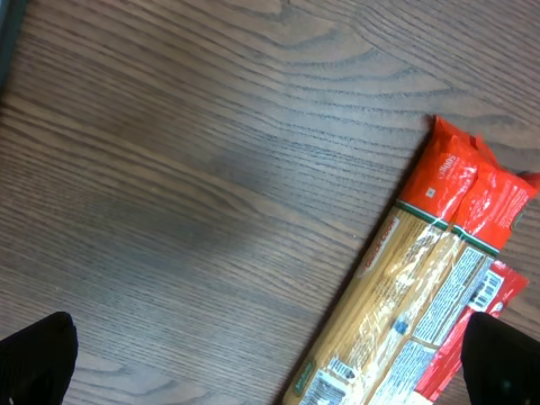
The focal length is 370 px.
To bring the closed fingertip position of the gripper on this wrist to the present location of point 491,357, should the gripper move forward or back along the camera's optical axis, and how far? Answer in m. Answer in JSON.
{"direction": "back", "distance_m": 0.018}

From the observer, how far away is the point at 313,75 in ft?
0.831

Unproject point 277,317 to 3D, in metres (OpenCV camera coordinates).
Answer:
(0.006, 0.090, 0.284)

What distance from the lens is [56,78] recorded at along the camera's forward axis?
0.765 feet

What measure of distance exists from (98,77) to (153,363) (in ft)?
0.699

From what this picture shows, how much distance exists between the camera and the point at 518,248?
299 mm

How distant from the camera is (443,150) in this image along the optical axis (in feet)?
0.817

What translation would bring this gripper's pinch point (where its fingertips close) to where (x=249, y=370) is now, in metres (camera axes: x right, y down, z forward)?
(-0.014, 0.101, 0.195)

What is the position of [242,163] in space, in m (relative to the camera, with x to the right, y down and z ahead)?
(-0.020, -0.027, 0.259)

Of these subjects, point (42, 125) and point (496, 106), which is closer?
point (42, 125)

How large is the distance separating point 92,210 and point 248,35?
0.526 feet

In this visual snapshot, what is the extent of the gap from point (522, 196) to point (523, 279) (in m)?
0.090

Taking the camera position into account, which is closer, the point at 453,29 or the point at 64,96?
the point at 64,96

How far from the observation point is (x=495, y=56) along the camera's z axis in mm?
267

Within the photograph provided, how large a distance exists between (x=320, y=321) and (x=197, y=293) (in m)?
0.099

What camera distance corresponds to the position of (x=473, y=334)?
3.37 inches

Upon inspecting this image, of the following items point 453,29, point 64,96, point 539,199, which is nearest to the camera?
point 64,96

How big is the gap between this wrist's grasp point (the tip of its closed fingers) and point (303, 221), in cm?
18.0

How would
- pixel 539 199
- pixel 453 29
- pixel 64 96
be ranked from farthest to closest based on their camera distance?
pixel 539 199
pixel 453 29
pixel 64 96

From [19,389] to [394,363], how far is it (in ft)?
0.818

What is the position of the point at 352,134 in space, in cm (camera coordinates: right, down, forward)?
(5.9, -4.9, 26.4)

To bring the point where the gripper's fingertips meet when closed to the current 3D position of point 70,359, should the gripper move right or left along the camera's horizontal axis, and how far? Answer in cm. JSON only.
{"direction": "left", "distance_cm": 4.8}

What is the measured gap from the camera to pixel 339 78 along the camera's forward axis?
25.6 centimetres

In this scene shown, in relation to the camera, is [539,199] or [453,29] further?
[539,199]

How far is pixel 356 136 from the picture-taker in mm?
265

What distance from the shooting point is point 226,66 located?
0.245 meters

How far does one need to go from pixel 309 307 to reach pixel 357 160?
0.390 ft
